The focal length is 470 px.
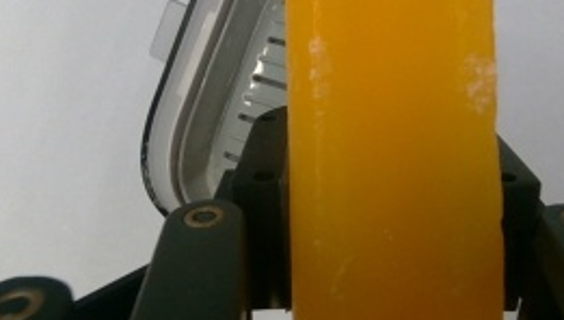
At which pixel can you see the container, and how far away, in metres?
(212, 104), 0.193 metres

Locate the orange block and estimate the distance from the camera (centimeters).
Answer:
[390,158], 7.0 centimeters

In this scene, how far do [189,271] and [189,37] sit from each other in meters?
0.116

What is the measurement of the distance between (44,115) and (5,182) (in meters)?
0.037

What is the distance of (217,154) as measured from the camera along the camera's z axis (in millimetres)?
193

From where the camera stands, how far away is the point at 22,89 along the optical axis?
24.4 cm

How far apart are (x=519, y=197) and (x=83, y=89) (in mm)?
215

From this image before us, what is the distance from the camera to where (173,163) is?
183 millimetres

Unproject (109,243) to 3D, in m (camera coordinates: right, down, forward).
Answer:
(-0.079, 0.039, 0.228)

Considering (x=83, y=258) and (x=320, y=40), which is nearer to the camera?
(x=320, y=40)

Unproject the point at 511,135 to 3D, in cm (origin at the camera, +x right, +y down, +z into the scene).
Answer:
(9.8, -1.1, 19.1)

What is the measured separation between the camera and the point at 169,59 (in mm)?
157

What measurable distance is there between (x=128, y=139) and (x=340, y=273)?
18.0 centimetres

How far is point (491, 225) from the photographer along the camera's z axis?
0.226 ft

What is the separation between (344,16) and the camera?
0.235 feet

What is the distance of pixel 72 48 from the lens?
0.790 ft

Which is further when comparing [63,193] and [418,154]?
[63,193]

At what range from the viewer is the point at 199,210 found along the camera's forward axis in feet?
0.266
